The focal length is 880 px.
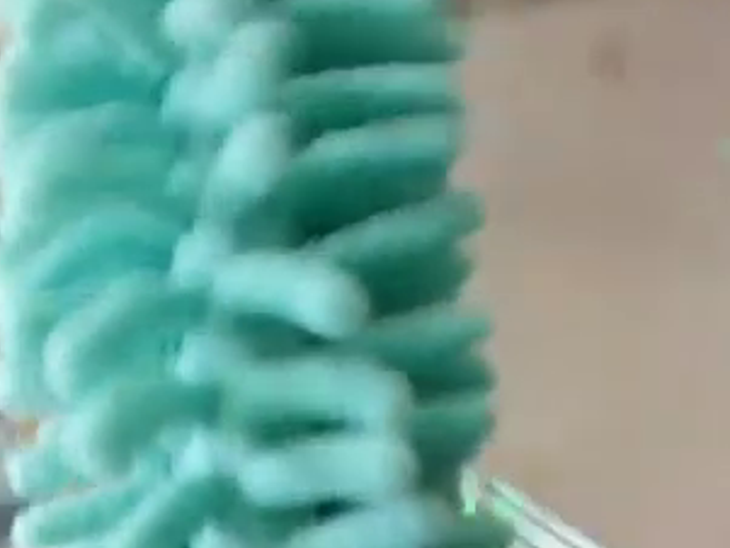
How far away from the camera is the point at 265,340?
0.292 ft

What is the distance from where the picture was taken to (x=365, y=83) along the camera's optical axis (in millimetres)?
92

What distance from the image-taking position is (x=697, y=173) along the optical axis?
0.516m

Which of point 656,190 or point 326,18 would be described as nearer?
point 326,18

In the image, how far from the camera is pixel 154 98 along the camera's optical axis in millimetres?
91

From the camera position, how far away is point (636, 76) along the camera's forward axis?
1.858 ft

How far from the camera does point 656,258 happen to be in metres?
0.550

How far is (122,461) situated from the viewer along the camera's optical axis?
0.088 metres

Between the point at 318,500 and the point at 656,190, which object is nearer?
the point at 318,500

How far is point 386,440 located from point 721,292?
46.0 cm

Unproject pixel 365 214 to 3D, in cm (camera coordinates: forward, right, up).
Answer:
(9.4, 0.0, 0.6)

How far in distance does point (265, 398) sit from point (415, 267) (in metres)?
0.022

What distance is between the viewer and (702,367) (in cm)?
50.9

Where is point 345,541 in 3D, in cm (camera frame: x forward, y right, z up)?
(8.7, -0.1, -2.8)

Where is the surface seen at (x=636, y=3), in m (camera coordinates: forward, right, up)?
(0.563, 0.191, 0.182)

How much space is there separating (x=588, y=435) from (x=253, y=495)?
0.562 metres

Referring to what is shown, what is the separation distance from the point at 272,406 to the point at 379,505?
0.050 ft

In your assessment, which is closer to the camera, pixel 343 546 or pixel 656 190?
pixel 343 546

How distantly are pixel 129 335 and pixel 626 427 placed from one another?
536 mm

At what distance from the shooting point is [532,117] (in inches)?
26.88

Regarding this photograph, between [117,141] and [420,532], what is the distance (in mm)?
52
